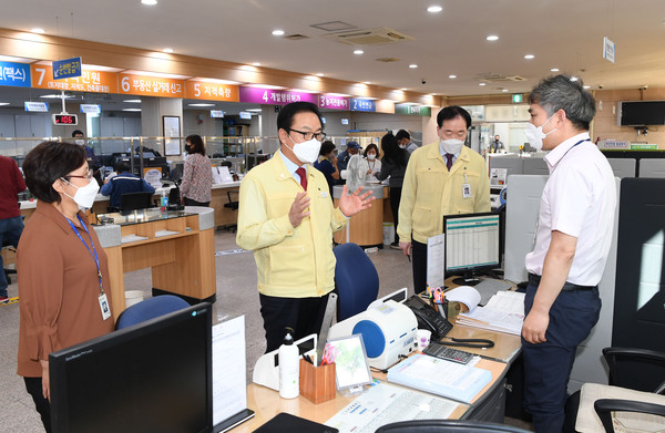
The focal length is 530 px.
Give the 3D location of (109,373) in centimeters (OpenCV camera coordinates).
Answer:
(-47, 33, 112)

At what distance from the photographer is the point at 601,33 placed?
7.98m

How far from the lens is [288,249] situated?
243 centimetres

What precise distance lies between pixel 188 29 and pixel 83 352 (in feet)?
23.1

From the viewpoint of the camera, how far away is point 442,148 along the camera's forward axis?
350 cm

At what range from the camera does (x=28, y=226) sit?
2.03 metres

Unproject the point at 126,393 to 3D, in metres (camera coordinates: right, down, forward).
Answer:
(-0.45, 0.39, 1.17)

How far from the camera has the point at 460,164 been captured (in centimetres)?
345

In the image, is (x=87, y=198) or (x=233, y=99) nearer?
(x=87, y=198)

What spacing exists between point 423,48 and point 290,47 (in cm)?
228

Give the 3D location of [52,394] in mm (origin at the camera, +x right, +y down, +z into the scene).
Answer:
(-531, 338, 1013)

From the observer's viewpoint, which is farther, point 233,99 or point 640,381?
point 233,99

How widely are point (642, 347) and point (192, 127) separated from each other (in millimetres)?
20151

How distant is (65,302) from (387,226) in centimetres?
699

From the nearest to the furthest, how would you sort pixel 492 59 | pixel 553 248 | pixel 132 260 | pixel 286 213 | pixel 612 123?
pixel 553 248, pixel 286 213, pixel 132 260, pixel 492 59, pixel 612 123

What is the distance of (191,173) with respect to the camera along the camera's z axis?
7.77 metres

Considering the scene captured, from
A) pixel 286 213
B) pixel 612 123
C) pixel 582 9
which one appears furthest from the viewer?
pixel 612 123

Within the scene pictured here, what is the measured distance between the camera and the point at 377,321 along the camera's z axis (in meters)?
2.01

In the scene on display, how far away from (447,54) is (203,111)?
13731mm

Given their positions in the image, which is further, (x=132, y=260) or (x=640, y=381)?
(x=132, y=260)

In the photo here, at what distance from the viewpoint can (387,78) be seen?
13.2 meters

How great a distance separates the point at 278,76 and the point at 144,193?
5.41 meters

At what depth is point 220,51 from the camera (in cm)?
909
